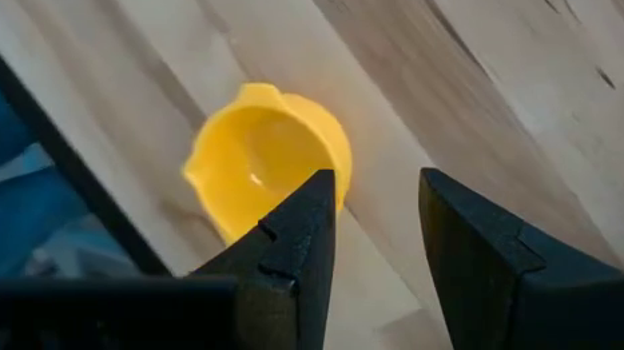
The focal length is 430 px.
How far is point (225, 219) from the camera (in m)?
0.201
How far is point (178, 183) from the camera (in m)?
0.256
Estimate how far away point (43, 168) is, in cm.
29.8
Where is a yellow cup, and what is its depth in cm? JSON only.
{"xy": [271, 138], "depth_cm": 22.6}
